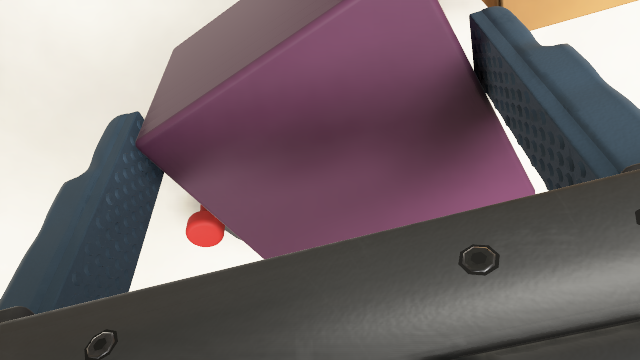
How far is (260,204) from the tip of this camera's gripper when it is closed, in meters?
0.038

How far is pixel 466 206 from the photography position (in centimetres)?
16.1

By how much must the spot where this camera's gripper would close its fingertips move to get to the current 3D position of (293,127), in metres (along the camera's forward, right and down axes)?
(-0.012, -0.003, 0.012)

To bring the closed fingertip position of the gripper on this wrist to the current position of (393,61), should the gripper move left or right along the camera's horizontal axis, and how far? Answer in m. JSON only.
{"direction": "right", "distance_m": 0.023}

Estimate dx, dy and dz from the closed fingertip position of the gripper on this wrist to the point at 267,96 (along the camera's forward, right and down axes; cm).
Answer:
(-1.9, -1.0, 0.4)

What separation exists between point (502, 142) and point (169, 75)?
0.109m

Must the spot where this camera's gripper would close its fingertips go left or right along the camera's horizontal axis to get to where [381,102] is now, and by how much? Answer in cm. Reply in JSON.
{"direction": "right", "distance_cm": 2.1}

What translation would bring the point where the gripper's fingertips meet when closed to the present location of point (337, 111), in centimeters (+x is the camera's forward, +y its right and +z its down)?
(-1.4, 0.9, 0.8)

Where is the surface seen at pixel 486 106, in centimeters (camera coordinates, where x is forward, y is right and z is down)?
(13.8, 4.6, -2.0)

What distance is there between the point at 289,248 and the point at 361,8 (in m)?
0.085

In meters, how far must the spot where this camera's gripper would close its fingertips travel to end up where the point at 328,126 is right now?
0.018

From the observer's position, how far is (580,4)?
215 millimetres

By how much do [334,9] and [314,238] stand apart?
78mm

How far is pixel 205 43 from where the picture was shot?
0.166 metres

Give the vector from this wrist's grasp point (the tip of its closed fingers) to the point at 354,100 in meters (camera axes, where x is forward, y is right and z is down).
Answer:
(-0.016, 0.014, 0.005)

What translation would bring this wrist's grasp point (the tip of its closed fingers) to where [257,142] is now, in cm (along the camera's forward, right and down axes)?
(-0.9, -1.4, 1.6)

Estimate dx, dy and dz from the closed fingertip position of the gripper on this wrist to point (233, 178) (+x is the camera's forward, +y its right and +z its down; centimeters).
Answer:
(-0.2, -2.2, 2.6)

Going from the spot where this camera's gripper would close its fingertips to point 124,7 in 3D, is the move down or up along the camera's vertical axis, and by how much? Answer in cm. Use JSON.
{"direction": "up", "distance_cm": 8.8}

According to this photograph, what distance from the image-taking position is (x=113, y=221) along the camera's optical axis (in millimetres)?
122

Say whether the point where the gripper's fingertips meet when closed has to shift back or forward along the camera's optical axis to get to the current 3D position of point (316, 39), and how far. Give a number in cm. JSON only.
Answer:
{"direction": "back", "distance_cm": 2.8}
